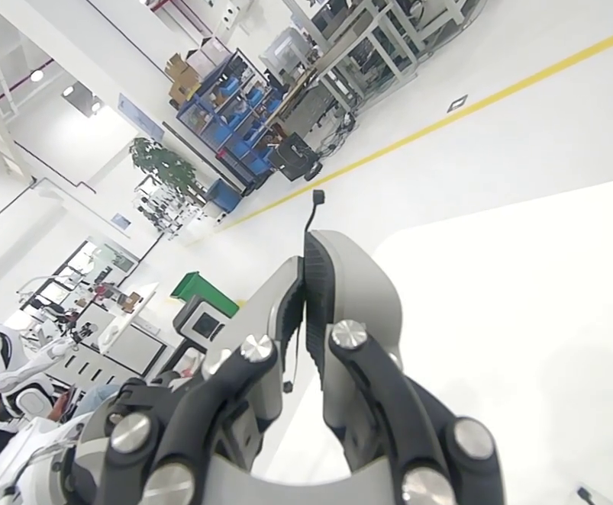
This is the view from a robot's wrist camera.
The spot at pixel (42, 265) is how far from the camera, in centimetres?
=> 560.8
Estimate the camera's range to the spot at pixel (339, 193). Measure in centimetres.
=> 280.1
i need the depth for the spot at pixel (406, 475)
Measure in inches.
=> 2.4
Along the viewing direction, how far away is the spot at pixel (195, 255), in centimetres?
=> 475.8
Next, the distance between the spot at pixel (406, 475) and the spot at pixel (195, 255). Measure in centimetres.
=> 495.8
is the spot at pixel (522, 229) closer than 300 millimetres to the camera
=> no
